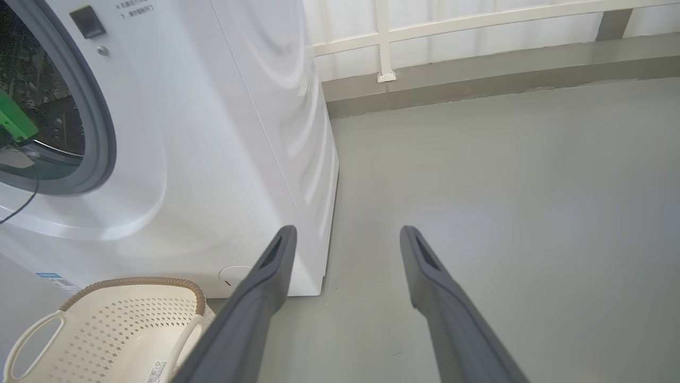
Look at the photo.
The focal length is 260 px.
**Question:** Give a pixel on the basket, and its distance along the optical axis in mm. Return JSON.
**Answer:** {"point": [105, 330], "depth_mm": 425}

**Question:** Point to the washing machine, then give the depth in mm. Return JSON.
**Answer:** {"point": [212, 133], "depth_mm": 231}

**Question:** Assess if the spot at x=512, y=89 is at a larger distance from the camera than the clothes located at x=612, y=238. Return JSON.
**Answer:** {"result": null}

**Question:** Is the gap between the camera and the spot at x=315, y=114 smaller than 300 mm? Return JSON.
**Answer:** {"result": false}

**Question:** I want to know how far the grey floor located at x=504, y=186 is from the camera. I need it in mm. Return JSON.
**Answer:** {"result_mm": 547}

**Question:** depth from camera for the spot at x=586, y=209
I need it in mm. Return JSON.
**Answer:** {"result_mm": 463}

